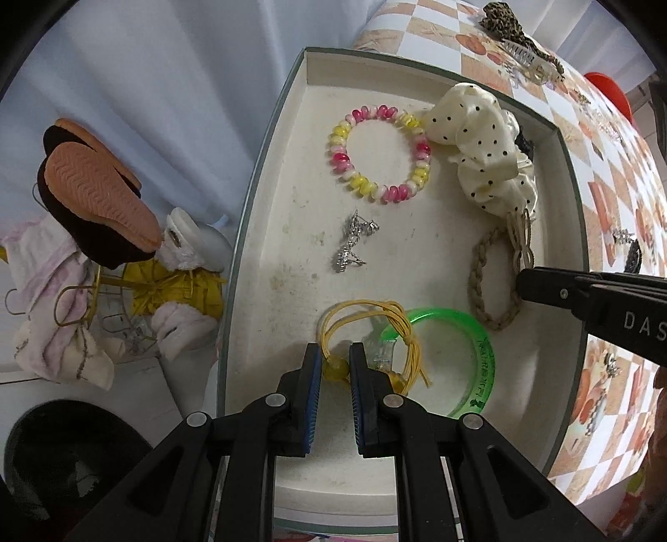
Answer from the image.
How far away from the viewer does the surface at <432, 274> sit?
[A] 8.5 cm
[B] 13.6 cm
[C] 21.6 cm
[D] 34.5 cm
[B]
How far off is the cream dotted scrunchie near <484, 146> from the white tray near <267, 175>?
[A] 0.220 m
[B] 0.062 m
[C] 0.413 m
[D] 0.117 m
[D]
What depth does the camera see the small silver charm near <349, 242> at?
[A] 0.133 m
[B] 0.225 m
[A]
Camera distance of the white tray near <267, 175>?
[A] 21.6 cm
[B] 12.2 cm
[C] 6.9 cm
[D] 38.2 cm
[B]
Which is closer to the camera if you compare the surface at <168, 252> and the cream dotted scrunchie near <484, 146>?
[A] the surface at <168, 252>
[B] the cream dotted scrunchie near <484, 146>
[B]
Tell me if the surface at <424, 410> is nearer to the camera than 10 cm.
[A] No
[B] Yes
[B]
